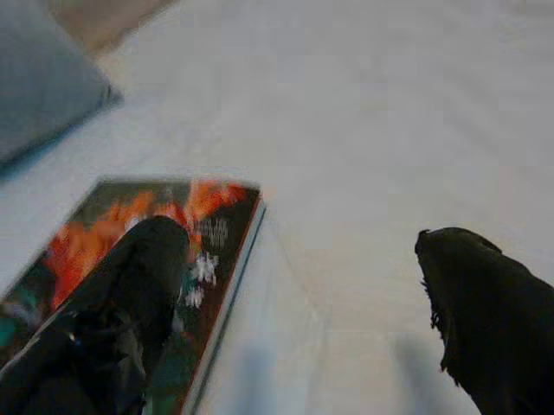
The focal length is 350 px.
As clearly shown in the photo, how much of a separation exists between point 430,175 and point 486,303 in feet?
0.645

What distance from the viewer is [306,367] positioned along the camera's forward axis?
6.83 inches

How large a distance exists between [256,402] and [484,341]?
12.7 centimetres

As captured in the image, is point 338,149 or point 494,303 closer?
point 494,303

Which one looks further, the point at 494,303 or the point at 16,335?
the point at 16,335

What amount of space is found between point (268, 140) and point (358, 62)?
0.160 m

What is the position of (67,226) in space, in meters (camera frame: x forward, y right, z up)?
(0.259, -0.153, -0.017)

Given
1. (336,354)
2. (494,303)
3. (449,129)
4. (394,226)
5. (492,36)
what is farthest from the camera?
(492,36)

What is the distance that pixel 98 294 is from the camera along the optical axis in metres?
0.063

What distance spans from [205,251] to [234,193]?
0.052m

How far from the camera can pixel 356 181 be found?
0.848 ft

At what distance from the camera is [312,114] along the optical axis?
1.076 feet

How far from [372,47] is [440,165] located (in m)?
0.218

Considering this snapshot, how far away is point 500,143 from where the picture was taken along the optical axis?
0.864ft

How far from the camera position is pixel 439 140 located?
10.87 inches

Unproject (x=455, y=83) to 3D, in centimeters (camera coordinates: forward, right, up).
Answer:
(33.0, 17.1, 11.4)

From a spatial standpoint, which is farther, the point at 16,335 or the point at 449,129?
the point at 449,129

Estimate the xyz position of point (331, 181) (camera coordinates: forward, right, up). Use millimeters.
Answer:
(262, 42, 17)

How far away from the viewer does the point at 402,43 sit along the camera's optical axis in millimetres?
405

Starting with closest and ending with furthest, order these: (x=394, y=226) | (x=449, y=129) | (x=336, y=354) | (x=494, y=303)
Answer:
(x=494, y=303), (x=336, y=354), (x=394, y=226), (x=449, y=129)

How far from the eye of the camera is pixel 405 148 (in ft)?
0.904

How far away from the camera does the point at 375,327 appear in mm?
182

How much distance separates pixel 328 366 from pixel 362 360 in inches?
0.66
